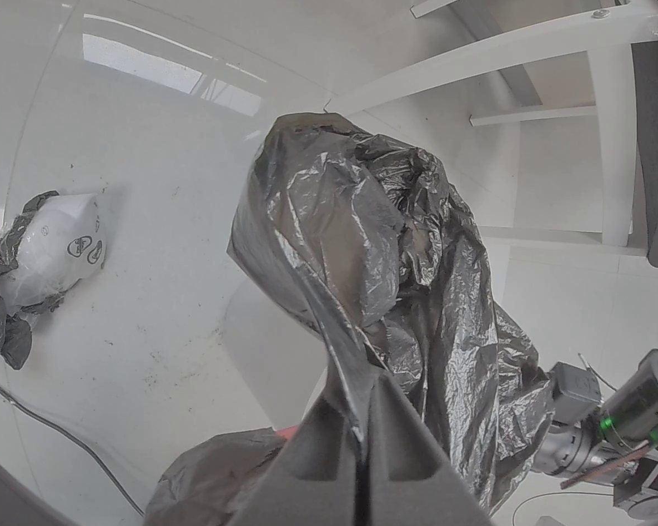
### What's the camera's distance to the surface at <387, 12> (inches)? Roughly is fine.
17 inches

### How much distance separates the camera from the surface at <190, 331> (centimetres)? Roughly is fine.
34 centimetres

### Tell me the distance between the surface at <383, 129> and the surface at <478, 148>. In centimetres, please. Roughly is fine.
40 centimetres

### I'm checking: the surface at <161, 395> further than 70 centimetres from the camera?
Nope

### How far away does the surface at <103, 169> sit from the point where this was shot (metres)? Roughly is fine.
0.25 metres

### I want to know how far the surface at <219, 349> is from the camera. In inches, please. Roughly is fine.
15 inches

